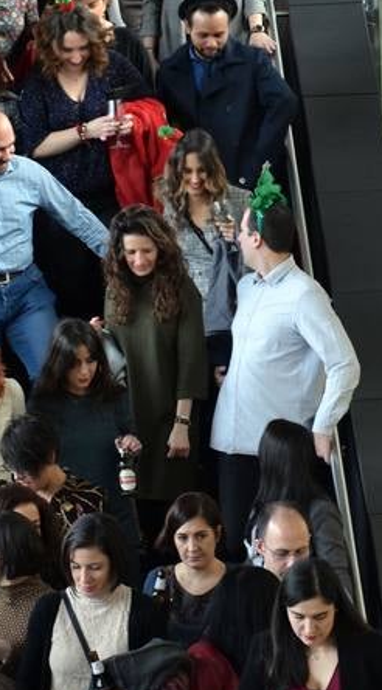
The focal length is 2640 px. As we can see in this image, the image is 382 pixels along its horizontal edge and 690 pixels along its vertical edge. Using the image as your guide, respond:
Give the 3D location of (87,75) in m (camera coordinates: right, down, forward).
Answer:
(-0.44, -1.16, 11.39)

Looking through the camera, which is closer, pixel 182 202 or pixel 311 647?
pixel 311 647

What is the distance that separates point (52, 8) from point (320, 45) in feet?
4.67

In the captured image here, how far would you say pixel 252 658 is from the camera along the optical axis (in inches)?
327

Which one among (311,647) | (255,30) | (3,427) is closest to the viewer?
(311,647)

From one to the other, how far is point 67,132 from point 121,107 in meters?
0.26

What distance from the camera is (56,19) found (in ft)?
36.9

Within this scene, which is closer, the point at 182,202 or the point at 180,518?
the point at 180,518

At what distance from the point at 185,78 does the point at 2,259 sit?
145cm

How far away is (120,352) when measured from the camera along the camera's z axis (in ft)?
33.8

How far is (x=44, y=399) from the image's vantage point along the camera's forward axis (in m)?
9.98

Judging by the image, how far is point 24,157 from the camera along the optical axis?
10.9 metres

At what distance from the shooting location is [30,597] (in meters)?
9.01

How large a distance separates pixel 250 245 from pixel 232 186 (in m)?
0.95

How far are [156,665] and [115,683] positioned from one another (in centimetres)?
17

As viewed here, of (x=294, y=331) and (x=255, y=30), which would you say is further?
(x=255, y=30)

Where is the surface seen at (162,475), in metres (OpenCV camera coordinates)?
(-0.11, 0.50, 10.16)

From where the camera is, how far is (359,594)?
956 cm

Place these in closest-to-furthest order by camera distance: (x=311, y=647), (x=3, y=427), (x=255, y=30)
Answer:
1. (x=311, y=647)
2. (x=3, y=427)
3. (x=255, y=30)

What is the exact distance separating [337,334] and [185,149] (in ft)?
3.88

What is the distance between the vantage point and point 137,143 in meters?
11.3

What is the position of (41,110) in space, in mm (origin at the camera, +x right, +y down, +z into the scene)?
(-642, -1004, 11350)

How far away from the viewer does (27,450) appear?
9.42 metres
